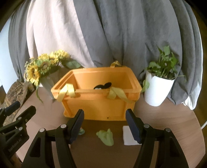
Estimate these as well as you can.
### The black toy seen at (104,86) and the orange bin seen at (98,103): which is further from the camera?
the black toy

### Say which is more distant from the camera: the bench seen at (168,123) or pixel (100,23).
pixel (100,23)

### Could you tell me how far apart the orange bin seen at (98,103) and the bench seen at (168,123) really are, in centimetres?
~30 centimeters

### How far from the black toy seen at (104,86) is pixel (131,76), in centimetres?
~12 centimeters

### i need the depth for pixel (146,77)
Use centimetres.
~31 centimeters

### What depth does the camera see pixel (131,76) at, in centimetres?
~29 centimeters

